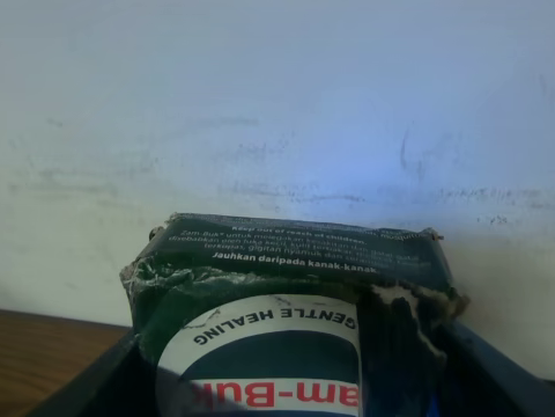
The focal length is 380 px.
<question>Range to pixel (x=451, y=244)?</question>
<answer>19.1 centimeters</answer>
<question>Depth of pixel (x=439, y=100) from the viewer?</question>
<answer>15.2 centimeters</answer>
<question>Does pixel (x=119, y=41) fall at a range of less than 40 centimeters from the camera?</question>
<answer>yep</answer>
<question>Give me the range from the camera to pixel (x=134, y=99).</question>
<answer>19.2 centimeters</answer>
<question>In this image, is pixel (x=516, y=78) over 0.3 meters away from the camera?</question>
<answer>nope</answer>
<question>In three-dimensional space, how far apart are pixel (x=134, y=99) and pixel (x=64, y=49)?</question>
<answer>4.1 centimeters</answer>
